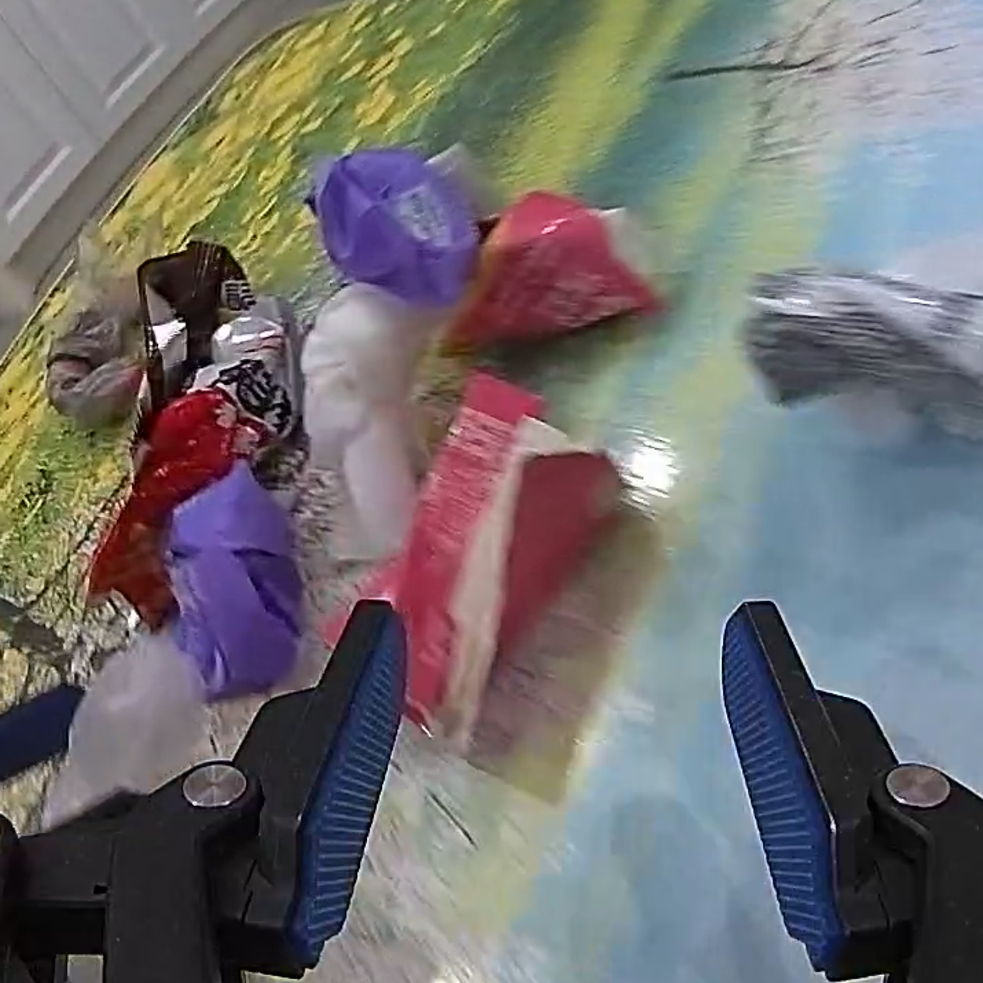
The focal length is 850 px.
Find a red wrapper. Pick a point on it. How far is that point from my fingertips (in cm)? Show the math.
Where the fingertips would meet: pixel (570, 638), depth ≈ 12.9 cm
Red wrapper: pixel (556, 267), depth ≈ 20.6 cm
Ahead = object depth - fingertip depth = 20.6 - 12.9 = 7.7 cm
Right of the fingertips ≈ -0.3 cm
Down from the fingertips ≈ -7.0 cm
Distance = √(ahead² + right² + down²) = √(7.7² + (-0.3)² + (-7.0)²) = 10.4 cm
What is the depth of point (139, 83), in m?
1.744
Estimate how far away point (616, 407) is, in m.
0.205
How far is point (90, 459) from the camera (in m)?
0.285
